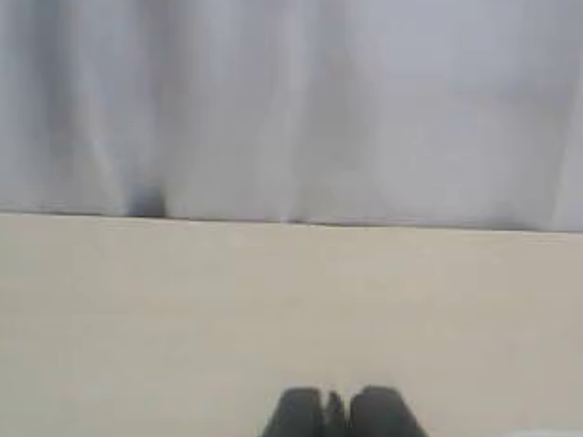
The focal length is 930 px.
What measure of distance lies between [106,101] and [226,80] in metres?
0.080

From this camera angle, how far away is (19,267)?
593mm

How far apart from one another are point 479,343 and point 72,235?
0.284m

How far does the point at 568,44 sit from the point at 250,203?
0.242 m

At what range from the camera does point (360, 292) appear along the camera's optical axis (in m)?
0.576

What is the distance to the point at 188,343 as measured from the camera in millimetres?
518

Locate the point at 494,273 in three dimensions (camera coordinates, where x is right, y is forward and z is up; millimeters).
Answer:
(134, 606, -36)

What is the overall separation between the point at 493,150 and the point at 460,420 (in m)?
0.243

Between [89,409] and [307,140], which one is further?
[307,140]

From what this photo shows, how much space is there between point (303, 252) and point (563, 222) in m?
0.196

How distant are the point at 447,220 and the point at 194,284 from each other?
198 millimetres

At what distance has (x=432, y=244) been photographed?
64.5 centimetres

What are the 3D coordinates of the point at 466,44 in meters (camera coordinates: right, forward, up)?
(0.115, 0.610, 0.114)

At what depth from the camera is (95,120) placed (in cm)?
63.6

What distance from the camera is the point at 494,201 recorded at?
661 mm

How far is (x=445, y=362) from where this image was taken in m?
0.507

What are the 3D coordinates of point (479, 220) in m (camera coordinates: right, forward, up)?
(0.137, 0.668, -0.001)

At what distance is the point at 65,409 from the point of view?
0.460 meters

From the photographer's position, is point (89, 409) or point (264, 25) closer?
point (89, 409)

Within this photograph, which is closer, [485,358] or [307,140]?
[485,358]

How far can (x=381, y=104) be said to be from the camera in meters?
0.629
